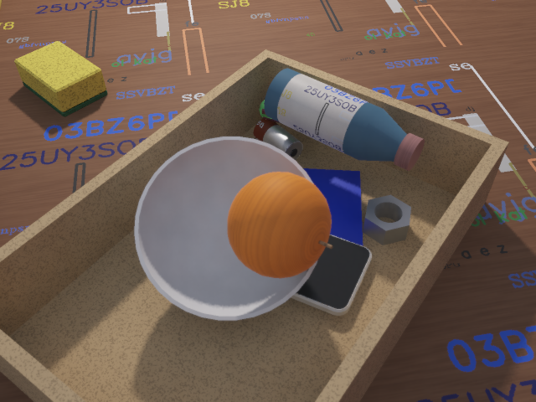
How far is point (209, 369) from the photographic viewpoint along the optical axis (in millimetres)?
415

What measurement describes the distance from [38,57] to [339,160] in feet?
1.228

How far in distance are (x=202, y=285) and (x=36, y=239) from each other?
0.130 m

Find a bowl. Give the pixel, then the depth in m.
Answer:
(198, 232), 0.466 m

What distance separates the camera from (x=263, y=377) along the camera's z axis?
1.345ft

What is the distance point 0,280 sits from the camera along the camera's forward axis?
404 millimetres

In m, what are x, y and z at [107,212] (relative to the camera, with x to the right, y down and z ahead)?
(-0.136, 0.010, 0.470)

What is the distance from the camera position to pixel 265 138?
57.0cm

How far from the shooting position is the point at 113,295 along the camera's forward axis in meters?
0.462

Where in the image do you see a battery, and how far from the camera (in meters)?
[278, 137], 0.560 meters

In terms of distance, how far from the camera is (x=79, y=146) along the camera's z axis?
0.597 metres

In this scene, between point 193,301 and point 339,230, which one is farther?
point 339,230

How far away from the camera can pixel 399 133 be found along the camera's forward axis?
47.5cm

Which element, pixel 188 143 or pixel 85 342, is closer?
pixel 85 342

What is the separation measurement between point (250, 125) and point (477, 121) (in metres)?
0.252

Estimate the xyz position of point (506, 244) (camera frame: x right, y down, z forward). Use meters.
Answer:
(0.213, 0.039, 0.497)

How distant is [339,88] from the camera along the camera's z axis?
0.542 meters

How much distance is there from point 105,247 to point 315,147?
236 millimetres

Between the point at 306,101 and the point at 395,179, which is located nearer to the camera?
the point at 306,101
